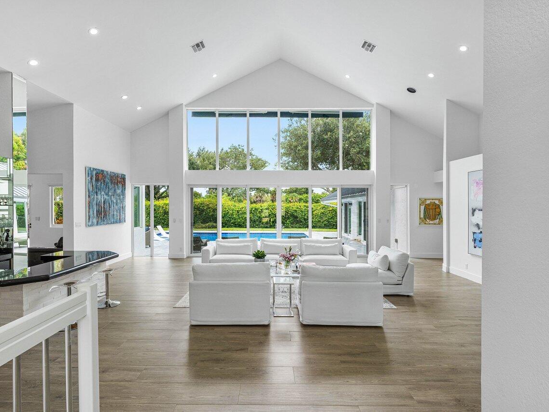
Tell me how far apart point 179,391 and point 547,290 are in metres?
2.68

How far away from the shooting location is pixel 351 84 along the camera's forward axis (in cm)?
937

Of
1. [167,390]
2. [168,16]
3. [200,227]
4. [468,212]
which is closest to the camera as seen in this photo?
[167,390]

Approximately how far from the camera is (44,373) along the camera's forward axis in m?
1.33

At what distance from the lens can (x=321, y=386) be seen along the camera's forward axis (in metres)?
2.94

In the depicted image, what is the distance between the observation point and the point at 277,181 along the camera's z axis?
10.2 meters

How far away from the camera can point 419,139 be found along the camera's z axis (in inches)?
404

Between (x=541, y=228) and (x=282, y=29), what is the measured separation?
8.11 m

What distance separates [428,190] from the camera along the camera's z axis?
10.3 metres

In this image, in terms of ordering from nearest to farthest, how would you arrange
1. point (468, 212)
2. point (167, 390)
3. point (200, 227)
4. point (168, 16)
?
point (167, 390)
point (168, 16)
point (468, 212)
point (200, 227)

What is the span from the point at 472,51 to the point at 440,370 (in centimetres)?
533

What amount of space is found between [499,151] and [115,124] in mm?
9723

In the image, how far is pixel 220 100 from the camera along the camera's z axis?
1007 centimetres

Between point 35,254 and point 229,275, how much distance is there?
18.4ft

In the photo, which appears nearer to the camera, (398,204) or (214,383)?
(214,383)

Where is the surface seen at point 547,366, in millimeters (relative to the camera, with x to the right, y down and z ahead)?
(895, 528, 1158)

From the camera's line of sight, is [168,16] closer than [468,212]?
Yes

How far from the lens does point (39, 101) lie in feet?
23.1

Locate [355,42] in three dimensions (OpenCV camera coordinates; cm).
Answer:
(169, -341, 731)

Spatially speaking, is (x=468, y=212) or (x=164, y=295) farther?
(x=468, y=212)

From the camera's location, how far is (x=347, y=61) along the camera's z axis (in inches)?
324

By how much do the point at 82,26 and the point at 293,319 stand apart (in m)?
5.28

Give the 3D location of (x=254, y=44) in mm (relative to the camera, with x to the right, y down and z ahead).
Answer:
(-483, -3824, 8276)
